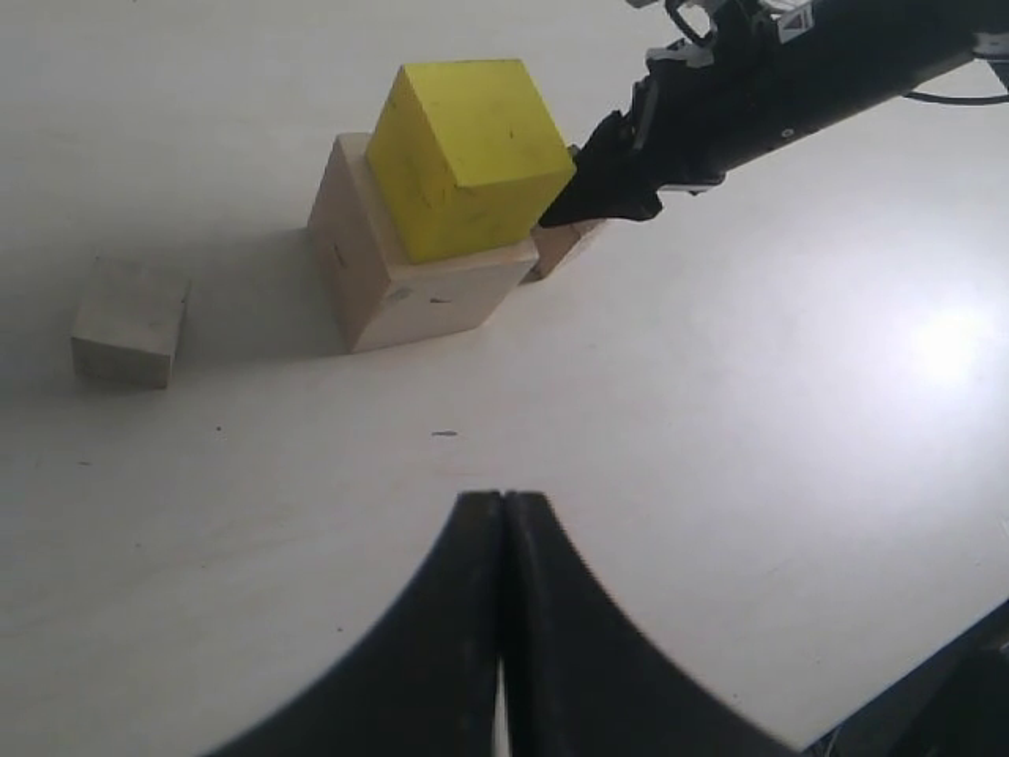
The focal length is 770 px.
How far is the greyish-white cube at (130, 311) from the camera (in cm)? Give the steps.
Actual span: about 5.4 cm
Edge pixels: (115, 380), (141, 263)
Span in the image = sqrt((141 - 115)^2 + (380 - 263)^2) = 120 px
Distance = focal length * actual span / span in the image = 770 * 5.4 / 120 = 34.6 cm
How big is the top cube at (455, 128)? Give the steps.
Actual span: about 8.5 cm
Edge pixels: (428, 64), (505, 244)
Span in the image = sqrt((505 - 428)^2 + (244 - 64)^2) = 196 px
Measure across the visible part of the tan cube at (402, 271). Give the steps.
Actual span: about 10.7 cm
Edge pixels: (312, 212), (482, 323)
Span in the image = sqrt((482 - 312)^2 + (323 - 212)^2) = 203 px
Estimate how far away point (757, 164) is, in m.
0.606
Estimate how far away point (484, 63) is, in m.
0.325
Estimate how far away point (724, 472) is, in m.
0.466
